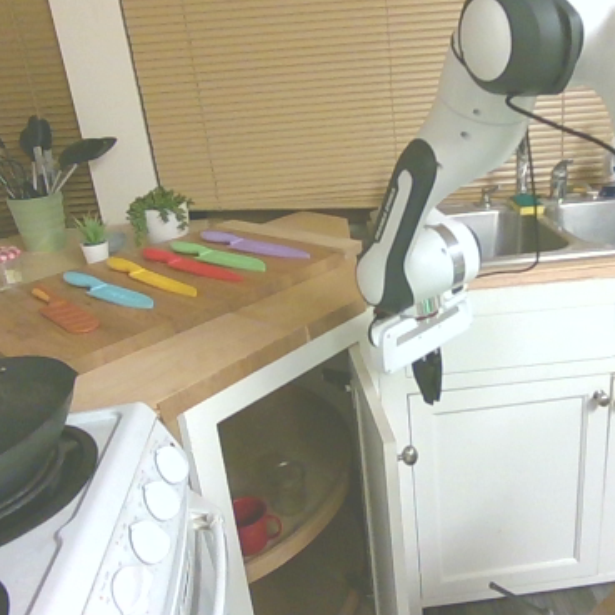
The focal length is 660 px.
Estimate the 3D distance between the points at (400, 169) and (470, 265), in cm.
19.3
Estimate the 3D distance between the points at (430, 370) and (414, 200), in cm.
38.4
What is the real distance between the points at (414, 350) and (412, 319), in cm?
5.2
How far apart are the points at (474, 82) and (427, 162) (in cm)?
10.2
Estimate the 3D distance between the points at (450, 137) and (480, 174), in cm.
6.0
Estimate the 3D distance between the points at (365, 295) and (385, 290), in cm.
4.3
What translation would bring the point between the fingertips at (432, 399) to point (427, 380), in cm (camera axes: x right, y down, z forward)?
-1.1, -3.5, -3.3
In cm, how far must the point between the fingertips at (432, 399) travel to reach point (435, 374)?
5.0
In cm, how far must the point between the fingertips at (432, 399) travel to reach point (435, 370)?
5.6
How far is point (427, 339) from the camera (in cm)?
104.0
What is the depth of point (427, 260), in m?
0.864
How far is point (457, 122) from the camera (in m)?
0.717
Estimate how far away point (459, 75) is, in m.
0.686
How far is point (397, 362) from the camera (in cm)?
100.8
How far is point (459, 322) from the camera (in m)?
1.080
